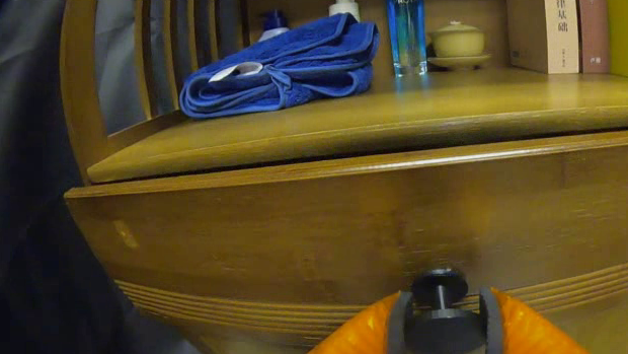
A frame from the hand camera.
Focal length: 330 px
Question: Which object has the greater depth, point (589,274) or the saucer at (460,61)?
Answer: saucer at (460,61)

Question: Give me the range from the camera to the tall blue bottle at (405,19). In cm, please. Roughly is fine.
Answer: 39

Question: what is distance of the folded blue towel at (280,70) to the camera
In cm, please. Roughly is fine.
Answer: 27

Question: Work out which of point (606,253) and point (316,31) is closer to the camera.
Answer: point (606,253)

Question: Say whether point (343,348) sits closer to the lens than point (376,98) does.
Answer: yes

